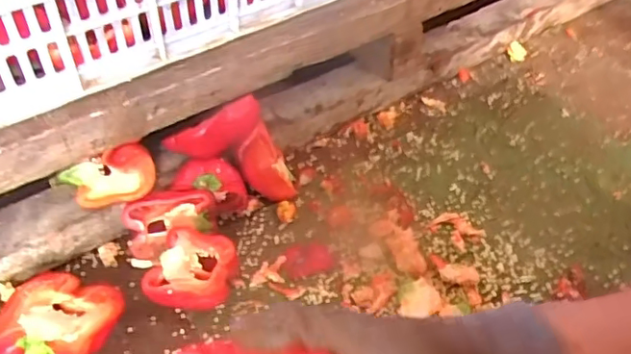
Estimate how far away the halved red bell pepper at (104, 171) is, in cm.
57.3
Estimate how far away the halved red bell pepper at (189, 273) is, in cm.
54.6
